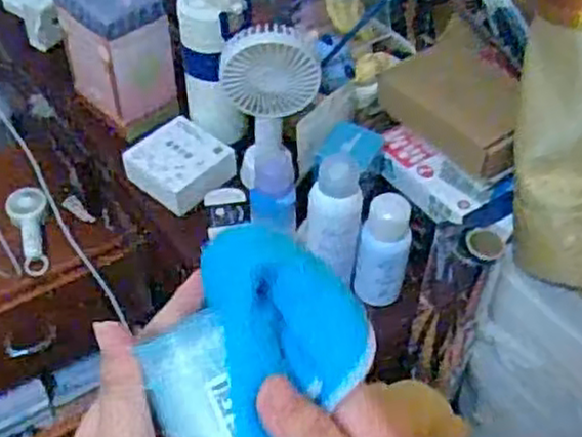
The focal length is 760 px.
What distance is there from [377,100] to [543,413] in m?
0.38

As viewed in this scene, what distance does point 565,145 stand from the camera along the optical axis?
66.8cm

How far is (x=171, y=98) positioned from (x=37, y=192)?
380 millimetres

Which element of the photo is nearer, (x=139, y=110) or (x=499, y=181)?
(x=499, y=181)

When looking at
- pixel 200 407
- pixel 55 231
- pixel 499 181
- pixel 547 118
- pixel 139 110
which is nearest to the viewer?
pixel 200 407

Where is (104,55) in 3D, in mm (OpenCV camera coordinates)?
(-210, -182, 849)

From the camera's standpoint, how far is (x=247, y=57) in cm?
75.8

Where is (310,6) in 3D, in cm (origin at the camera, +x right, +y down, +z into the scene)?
(2.4, -25.5, 91.6)

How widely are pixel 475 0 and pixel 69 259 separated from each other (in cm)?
70.4

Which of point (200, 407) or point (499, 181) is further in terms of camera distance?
point (499, 181)

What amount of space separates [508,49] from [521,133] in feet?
0.61

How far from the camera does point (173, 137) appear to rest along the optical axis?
0.89m

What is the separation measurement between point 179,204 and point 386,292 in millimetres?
256

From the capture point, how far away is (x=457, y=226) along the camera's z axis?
2.424ft

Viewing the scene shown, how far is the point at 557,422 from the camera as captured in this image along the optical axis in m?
0.78

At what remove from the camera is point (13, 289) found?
114.3 cm

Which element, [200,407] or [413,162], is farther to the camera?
[413,162]

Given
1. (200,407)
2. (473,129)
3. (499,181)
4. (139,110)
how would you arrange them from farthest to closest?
(139,110) → (473,129) → (499,181) → (200,407)

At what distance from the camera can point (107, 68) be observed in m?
0.86

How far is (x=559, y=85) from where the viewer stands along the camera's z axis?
65.5cm

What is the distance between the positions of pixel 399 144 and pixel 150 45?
307 mm

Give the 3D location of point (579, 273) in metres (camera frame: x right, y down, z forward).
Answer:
(0.272, 0.052, 0.718)

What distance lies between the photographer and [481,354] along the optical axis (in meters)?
0.81
